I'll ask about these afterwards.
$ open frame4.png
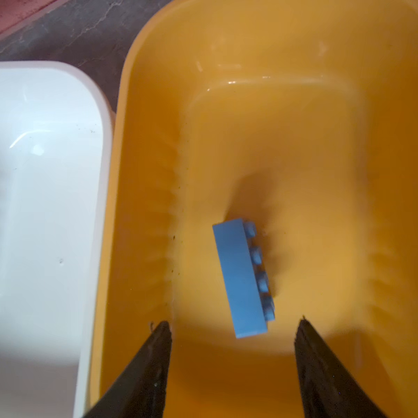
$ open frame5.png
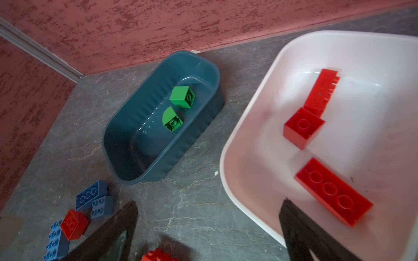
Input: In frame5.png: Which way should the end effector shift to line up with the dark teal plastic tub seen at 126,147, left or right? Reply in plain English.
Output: Confirmed: left.
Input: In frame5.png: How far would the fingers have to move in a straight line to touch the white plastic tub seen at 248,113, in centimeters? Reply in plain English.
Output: Around 13.4cm to the white plastic tub seen at 248,113.
